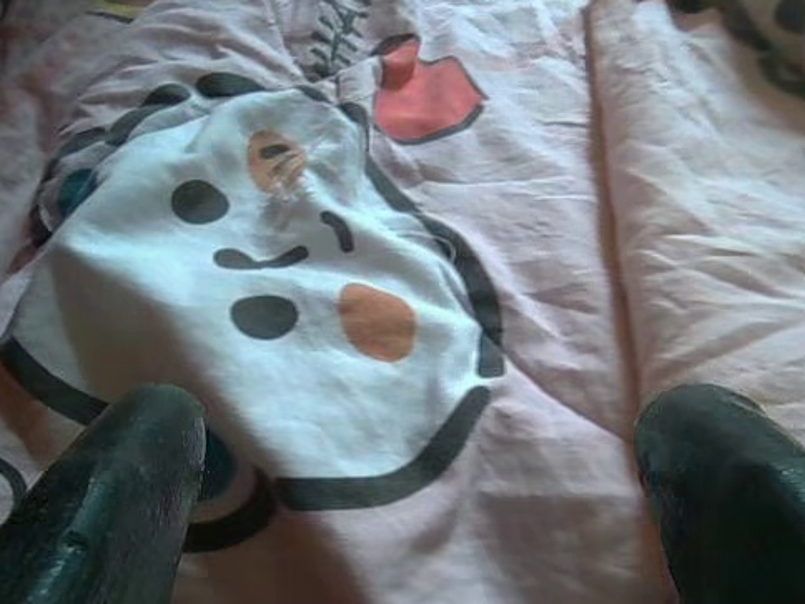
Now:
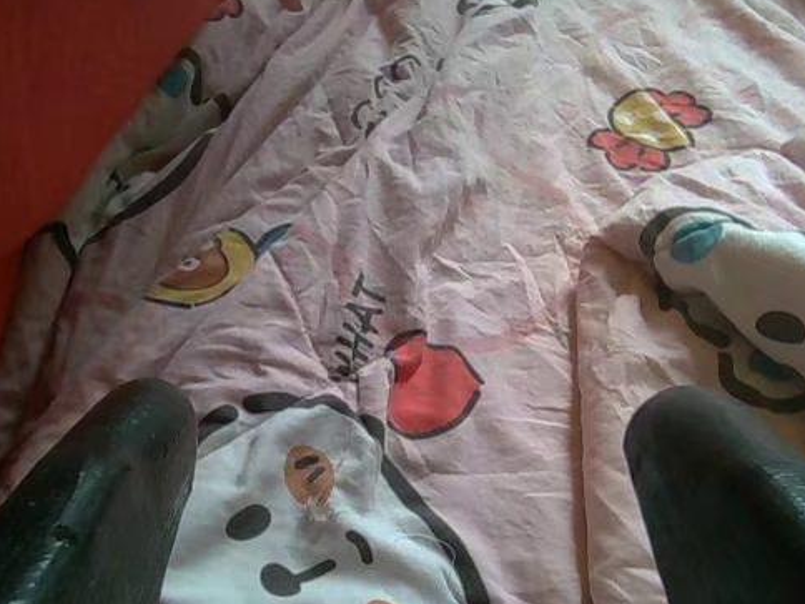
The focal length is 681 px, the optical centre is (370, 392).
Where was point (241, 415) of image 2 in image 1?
[195, 97]
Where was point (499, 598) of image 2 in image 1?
[509, 293]
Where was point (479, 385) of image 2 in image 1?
[482, 99]
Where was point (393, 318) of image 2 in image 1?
[380, 21]
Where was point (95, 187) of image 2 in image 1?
out of view
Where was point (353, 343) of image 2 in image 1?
[332, 42]
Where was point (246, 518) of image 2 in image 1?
[198, 197]
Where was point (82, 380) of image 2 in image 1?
[6, 86]
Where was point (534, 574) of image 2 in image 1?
[551, 272]
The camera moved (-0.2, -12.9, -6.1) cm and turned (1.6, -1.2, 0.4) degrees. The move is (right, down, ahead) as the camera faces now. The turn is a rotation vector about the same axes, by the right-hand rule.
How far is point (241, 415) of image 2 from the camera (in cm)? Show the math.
In image 1: (195, 97)
Lens distortion: small
Corrected for the turn = (195, 97) rotated by (-1.6, 1.2, -0.4) degrees = (210, 122)
Disparity in y = 122 - 415 = -293 px
Pixels from centre = 122 - 392 = -270 px
Depth = (focal length × move down - pixels from centre × move ahead) / disparity = (681 × (-12.9) - (-270) × (-6.1)) / (-293) = (-8784.9 - 1647) / (-293) = -10431.9 / (-293) = 35.6 cm
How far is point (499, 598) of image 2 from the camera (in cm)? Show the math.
In image 1: (509, 293)
Lens distortion: small
Corrected for the turn = (509, 293) rotated by (-1.6, 1.2, -0.4) degrees = (523, 311)
Disparity in y = 311 - 598 = -287 px
Pixels from centre = 311 - 392 = -81 px
Depth = (focal length × move down - pixels from centre × move ahead) / disparity = (681 × (-12.9) - (-81) × (-6.1)) / (-287) = (-8784.9 - 494.1) / (-287) = -9279 / (-287) = 32.3 cm
